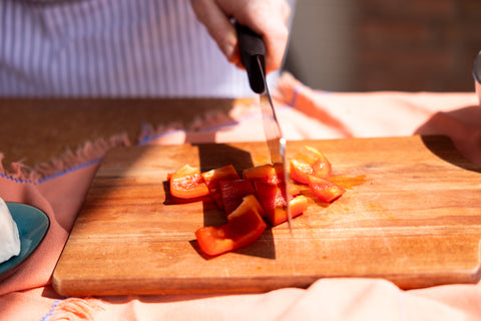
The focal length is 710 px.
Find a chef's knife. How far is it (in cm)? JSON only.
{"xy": [268, 109], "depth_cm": 73.2}
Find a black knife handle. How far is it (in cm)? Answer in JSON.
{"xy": [251, 57], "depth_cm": 76.9}
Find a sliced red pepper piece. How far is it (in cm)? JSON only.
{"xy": [232, 230], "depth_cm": 68.0}
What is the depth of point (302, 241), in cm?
67.8
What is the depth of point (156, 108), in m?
0.977
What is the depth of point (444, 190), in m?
0.744
